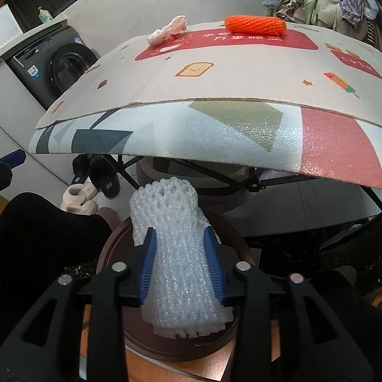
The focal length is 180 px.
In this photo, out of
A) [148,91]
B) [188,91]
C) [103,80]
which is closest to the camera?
[188,91]

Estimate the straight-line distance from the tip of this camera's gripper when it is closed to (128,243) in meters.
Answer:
0.222

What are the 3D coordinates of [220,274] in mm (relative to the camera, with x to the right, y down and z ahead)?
(14, 39, 77)

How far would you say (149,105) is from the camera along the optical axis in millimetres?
179

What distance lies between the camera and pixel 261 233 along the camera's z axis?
1.854 feet

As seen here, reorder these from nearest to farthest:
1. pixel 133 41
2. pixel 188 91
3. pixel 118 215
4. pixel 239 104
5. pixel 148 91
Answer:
pixel 239 104 < pixel 188 91 < pixel 148 91 < pixel 133 41 < pixel 118 215

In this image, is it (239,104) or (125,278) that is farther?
(239,104)

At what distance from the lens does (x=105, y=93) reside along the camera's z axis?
24.2 cm

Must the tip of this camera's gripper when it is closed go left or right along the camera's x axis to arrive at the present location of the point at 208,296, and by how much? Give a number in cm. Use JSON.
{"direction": "right", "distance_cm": 1.7}

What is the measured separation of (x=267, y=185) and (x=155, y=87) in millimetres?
275

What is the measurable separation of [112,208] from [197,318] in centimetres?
77.5

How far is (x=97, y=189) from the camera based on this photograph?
83.7 cm

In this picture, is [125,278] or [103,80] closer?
[125,278]

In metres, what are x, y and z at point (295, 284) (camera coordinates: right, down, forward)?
(0.047, 0.041, 0.063)

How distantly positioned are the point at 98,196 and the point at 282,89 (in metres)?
0.887

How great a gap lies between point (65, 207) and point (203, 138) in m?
0.877

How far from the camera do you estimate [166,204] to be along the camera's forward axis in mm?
134

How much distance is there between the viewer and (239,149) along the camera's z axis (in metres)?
0.129

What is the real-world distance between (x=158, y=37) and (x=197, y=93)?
28.9 centimetres

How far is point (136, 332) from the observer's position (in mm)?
225

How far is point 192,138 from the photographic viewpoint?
14.4 centimetres

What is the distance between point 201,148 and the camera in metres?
0.141

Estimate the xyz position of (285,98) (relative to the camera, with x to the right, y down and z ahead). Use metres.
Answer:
(0.086, -0.081, 0.131)

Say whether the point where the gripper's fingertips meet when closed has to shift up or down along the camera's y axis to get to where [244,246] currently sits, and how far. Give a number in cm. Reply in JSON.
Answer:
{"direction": "down", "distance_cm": 4.2}

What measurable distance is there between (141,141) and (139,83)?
0.401ft

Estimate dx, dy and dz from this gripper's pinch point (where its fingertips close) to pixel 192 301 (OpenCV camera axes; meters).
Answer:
(0.009, 0.026, -0.044)

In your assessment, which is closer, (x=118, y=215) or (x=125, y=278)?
(x=125, y=278)
